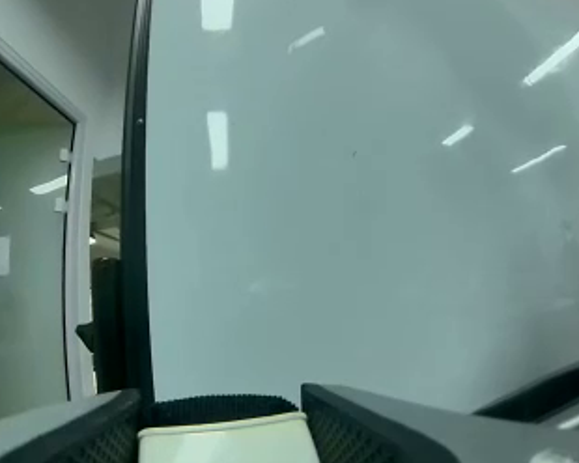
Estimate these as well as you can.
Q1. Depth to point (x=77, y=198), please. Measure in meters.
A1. about 1.261 m

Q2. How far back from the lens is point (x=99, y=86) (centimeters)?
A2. about 149.9 cm

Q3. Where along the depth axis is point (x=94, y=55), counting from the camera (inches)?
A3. about 55.3 in

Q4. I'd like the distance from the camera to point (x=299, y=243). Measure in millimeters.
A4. about 200 mm

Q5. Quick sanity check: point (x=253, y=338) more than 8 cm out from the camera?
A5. yes

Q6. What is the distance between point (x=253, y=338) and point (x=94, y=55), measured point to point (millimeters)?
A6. about 2127 mm

